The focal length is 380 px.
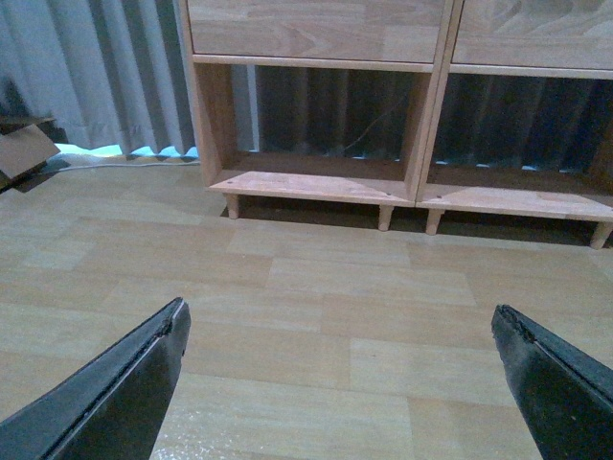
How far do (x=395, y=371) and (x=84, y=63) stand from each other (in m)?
1.51

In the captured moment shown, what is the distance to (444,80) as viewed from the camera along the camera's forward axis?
2.963 ft

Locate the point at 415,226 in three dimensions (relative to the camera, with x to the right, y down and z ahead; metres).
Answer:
(0.327, -0.025, 1.148)

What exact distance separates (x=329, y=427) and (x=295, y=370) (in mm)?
126

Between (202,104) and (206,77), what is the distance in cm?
7.7

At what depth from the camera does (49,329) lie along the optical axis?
0.78 metres

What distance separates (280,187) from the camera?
46.46 inches

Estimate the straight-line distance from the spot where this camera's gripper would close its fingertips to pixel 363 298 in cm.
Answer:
79.5

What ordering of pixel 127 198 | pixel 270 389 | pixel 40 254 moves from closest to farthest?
1. pixel 270 389
2. pixel 40 254
3. pixel 127 198

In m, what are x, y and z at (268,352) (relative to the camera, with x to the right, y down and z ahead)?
(-0.073, 0.228, 0.743)

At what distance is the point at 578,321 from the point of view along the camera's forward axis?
32.59 inches

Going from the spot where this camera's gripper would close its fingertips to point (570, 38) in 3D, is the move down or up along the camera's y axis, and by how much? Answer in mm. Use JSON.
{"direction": "up", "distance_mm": 443}

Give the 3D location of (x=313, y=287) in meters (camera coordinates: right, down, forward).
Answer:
(0.018, 0.123, 0.905)

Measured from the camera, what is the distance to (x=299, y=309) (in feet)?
2.76

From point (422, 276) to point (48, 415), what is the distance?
949mm

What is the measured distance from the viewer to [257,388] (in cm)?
67.5

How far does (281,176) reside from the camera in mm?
1246

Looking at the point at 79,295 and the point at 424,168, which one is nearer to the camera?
the point at 79,295

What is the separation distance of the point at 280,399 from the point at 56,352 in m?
0.45

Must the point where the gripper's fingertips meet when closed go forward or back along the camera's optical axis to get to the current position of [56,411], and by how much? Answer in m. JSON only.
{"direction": "back", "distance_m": 0.039}

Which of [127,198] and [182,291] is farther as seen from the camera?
[127,198]

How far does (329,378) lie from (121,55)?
1341 mm

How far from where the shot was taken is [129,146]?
157.2 centimetres

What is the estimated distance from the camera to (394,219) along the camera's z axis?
3.871 ft

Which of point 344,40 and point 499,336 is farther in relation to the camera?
point 344,40

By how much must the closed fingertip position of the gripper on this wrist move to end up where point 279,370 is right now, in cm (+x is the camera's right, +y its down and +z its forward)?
(-5.9, 23.0, 60.8)

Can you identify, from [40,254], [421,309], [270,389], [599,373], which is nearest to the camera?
[599,373]
